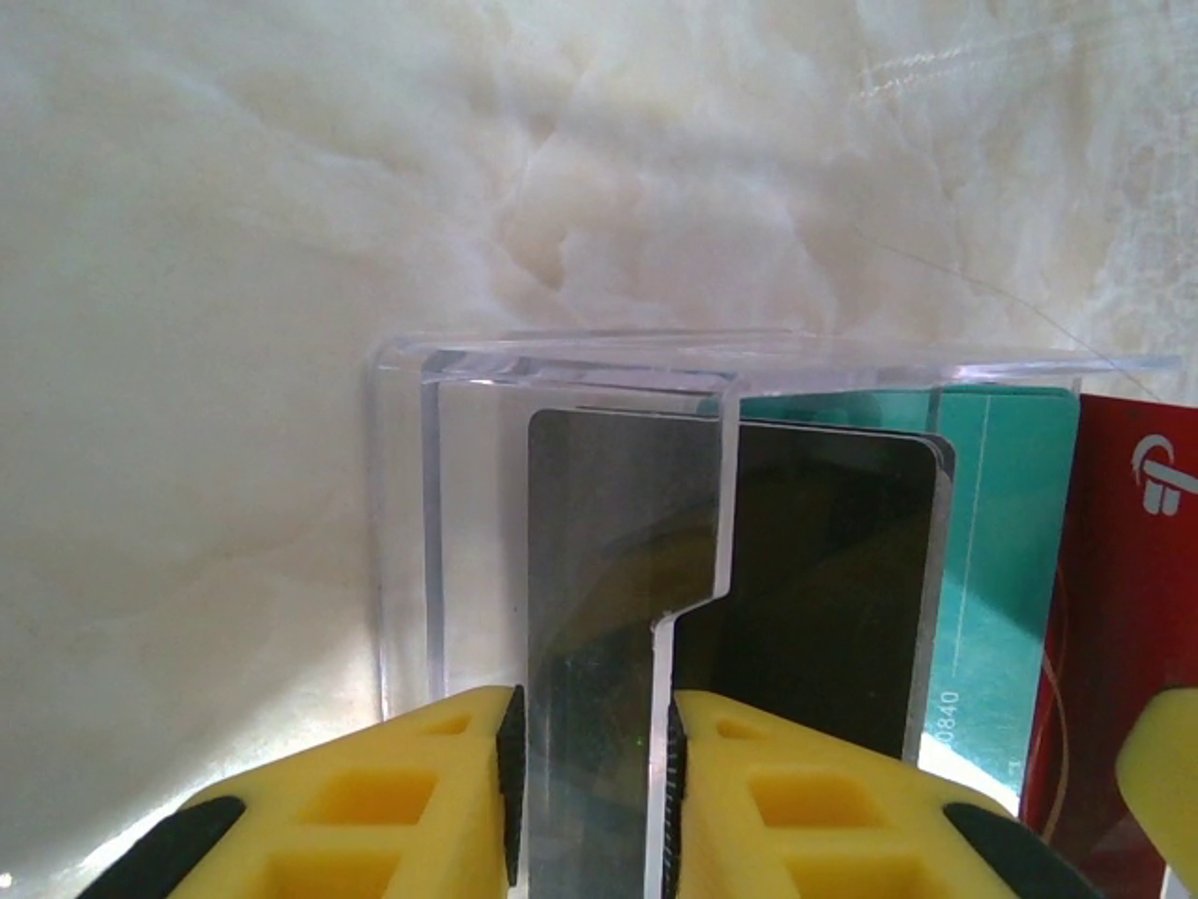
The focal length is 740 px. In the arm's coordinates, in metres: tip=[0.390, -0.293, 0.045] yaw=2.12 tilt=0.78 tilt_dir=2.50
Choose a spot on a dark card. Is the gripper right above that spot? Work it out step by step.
Dark card: at (824, 583)
Going straight down, the gripper lands at: (592, 724)
Error right in the image ≈ 0.022 m
Error up in the image ≈ 0.018 m
Image right, in the arm's axes = (cos(yaw), sin(yaw)) = (cos(2.12), sin(2.12)) = (-0.522, 0.853)
Image up, in the arm's axes = (-sin(yaw), cos(yaw)) = (-0.853, -0.522)
Move = error right · image right + error up · image up = 0.022 · (-0.522, 0.853) + 0.018 · (-0.853, -0.522) = (-0.027, 0.009) m
New position = tip + move = (0.390, -0.293) + (-0.027, 0.009) = (0.363, -0.284) m
Distance to move = √((-0.027)² + 0.009²) = 0.028 m
Lined up (within 0.02 m)? 0.028 ≥ 0.02, so no
